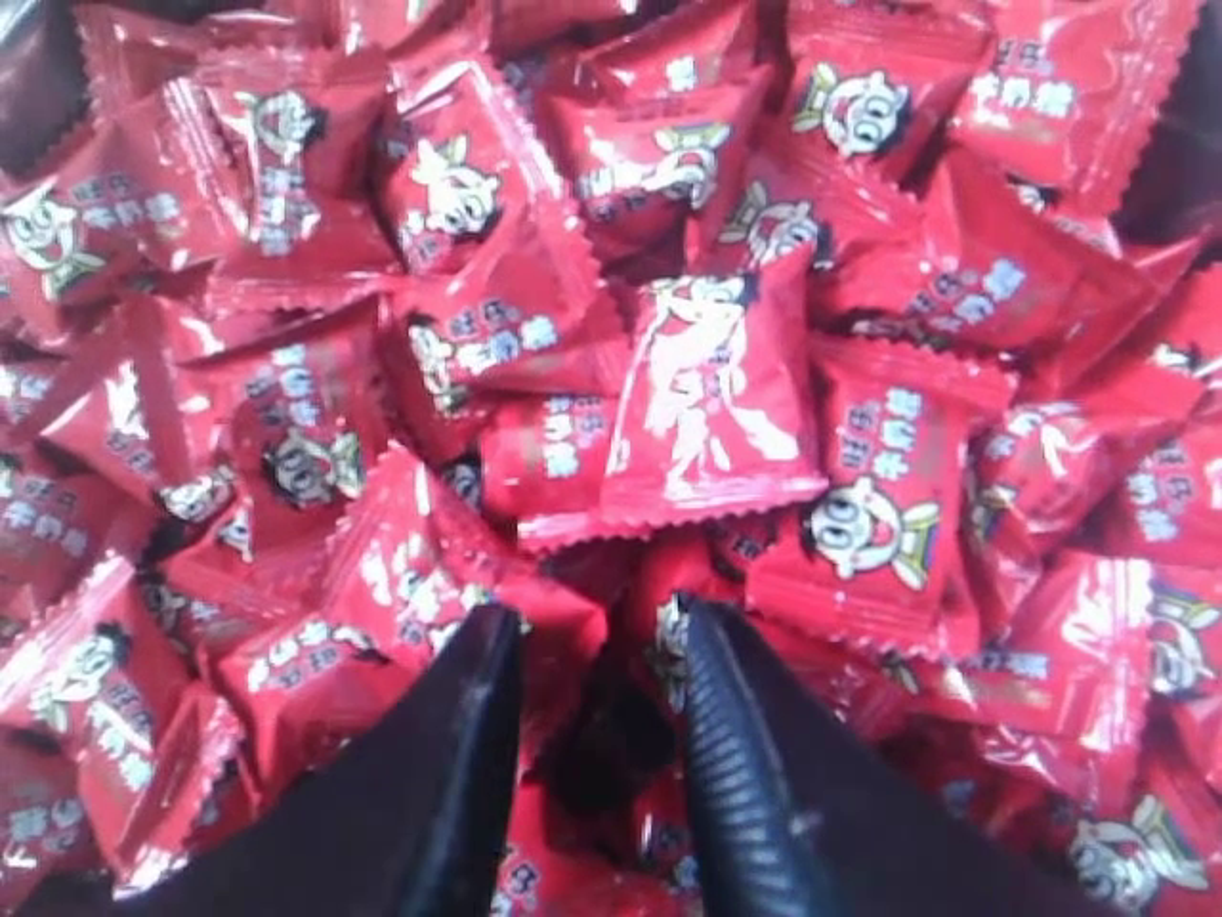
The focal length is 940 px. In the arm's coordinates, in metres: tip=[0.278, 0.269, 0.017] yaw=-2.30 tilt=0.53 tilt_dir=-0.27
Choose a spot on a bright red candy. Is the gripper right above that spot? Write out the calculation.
Bright red candy: at (1062, 109)
Where the gripper would land: (633, 648)
Offset right in the picture ≈ 0.059 m
Offset up in the picture ≈ 0.074 m
Picture right, in the arm's axes = (cos(yaw), sin(yaw)) = (cos(-2.30), sin(-2.30)) = (-0.666, -0.746)
Picture up, in the arm's axes = (-sin(yaw), cos(yaw)) = (0.746, -0.666)
Move = offset right * picture right + offset up * picture up = 0.059 * (-0.666, -0.746) + 0.074 * (0.746, -0.666) = (0.016, -0.093) m
Target = tip + move = (0.278, 0.269) + (0.016, -0.093) = (0.294, 0.176) m
Length of the move = sqrt(0.016^2 + (-0.093)^2) = 0.094 m
Lined up (within 0.02 m)? 0.094 >= 0.02, so no
